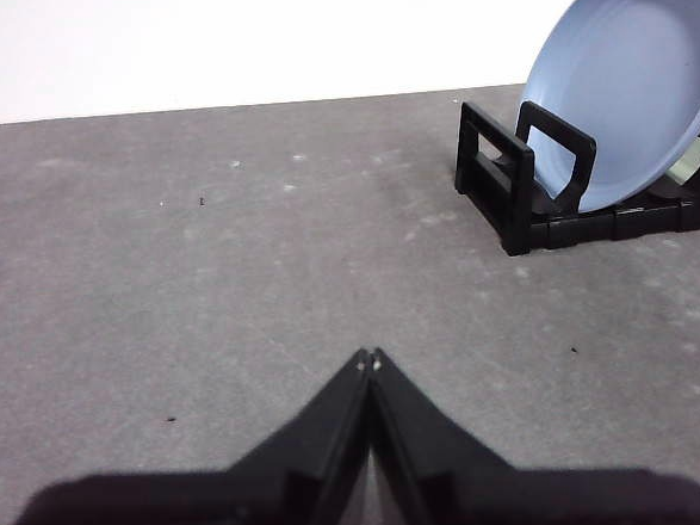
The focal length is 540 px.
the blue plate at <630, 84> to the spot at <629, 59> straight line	21 mm
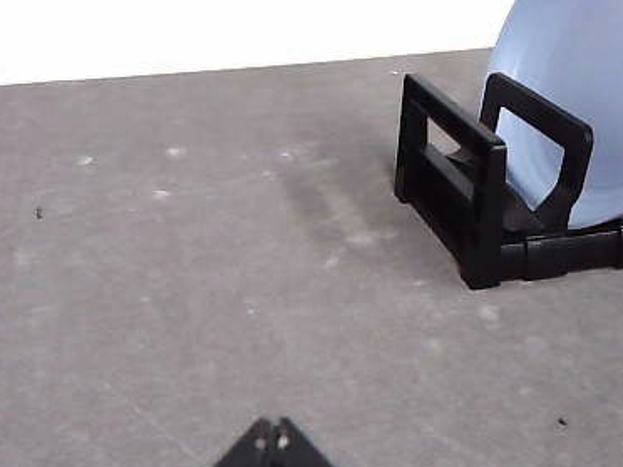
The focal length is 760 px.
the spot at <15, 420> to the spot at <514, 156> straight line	314 mm
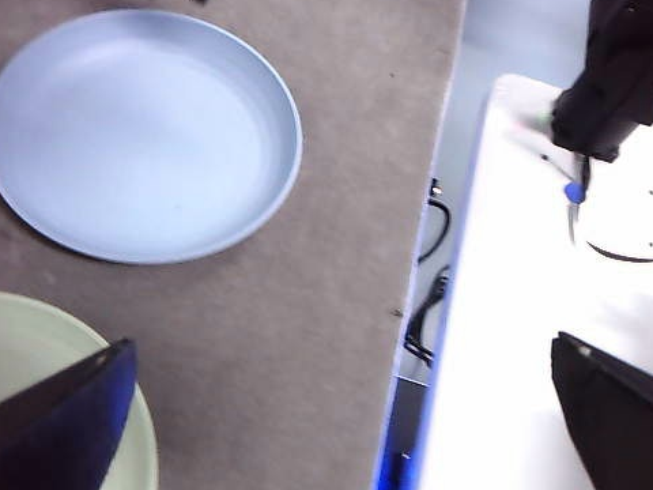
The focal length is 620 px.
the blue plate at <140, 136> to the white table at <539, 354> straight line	311 mm
